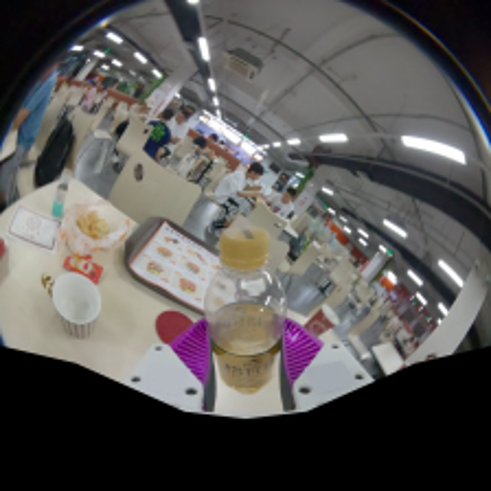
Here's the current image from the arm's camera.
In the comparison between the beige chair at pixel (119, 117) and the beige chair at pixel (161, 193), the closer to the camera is the beige chair at pixel (161, 193).
